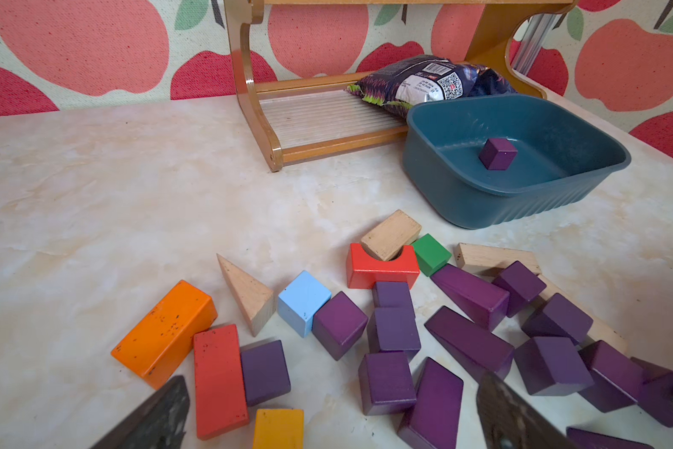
farther from camera (the teal storage bin at (567, 157) vs the orange block at (157, 344)) - the teal storage bin
the light-blue cube at (304, 295) depth estimate - 214 mm
required jaw opening for the orange block at (157, 344) - 37 mm
the light-blue cube at (304, 295) width (real) - 38 mm
estimated 3D distance, the purple brick at (429, 426) to the teal storage bin at (567, 157) - 370 mm
